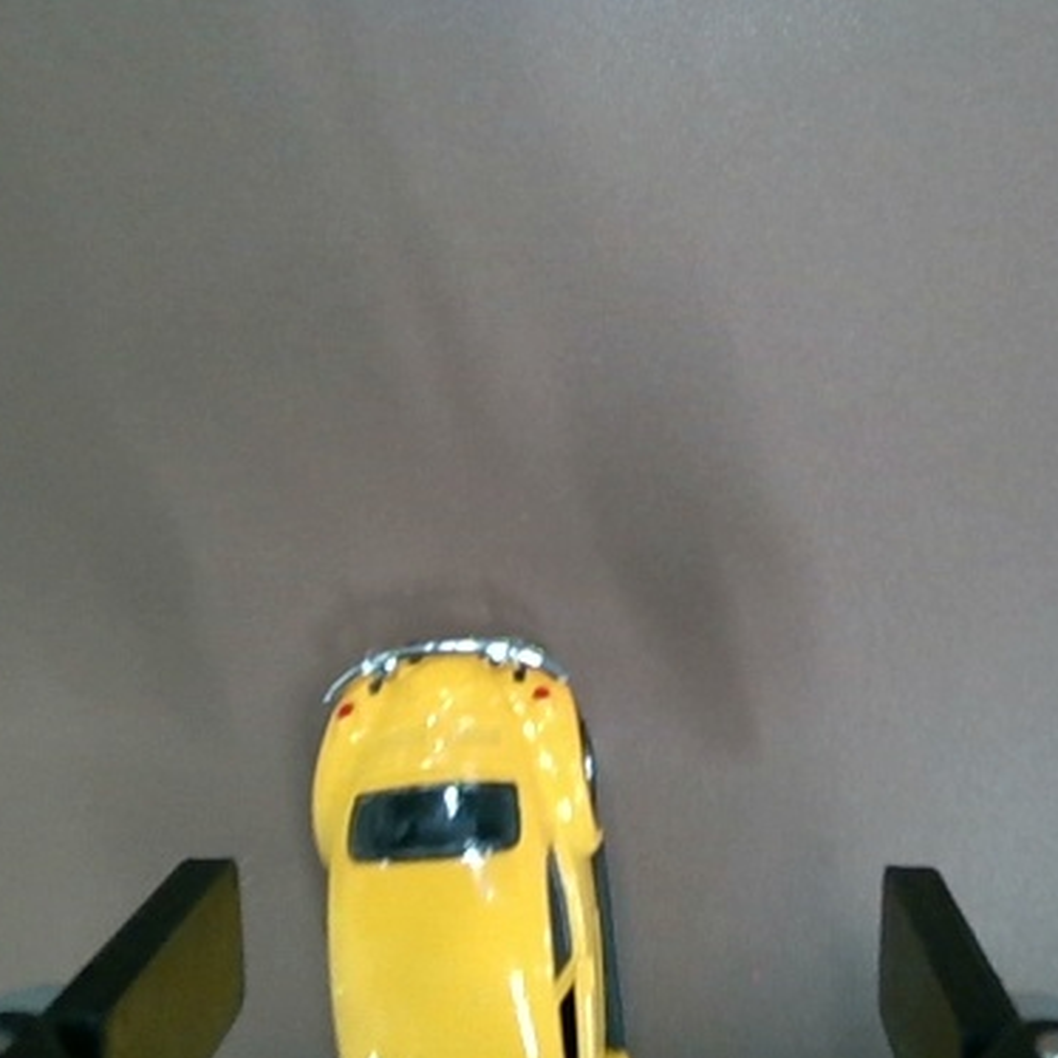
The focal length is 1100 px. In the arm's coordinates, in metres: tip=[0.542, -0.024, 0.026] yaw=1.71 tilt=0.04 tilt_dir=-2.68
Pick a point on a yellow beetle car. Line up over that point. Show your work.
Yellow beetle car: pixel (473, 943)
Going straight down, the gripper lands at: (573, 878)
Gap right in the image ≈ -0.014 m
Gap up in the image ≈ -0.006 m
Image right, in the arm's axes = (cos(yaw), sin(yaw)) = (cos(1.71), sin(1.71)) = (-0.139, 0.990)
Image up, in the arm's axes = (-sin(yaw), cos(yaw)) = (-0.990, -0.139)
Move = gap right * image right + gap up * image up = -0.014 * (-0.139, 0.990) + (-0.006) * (-0.990, -0.139) = (0.008, -0.013) m
New position = tip + move = (0.542, -0.024) + (0.008, -0.013) = (0.550, -0.037) m
Distance to move = sqrt(0.008^2 + (-0.013)^2) = 0.015 m
Already lined up (within 0.02 m)? 0.015 < 0.02, so yes
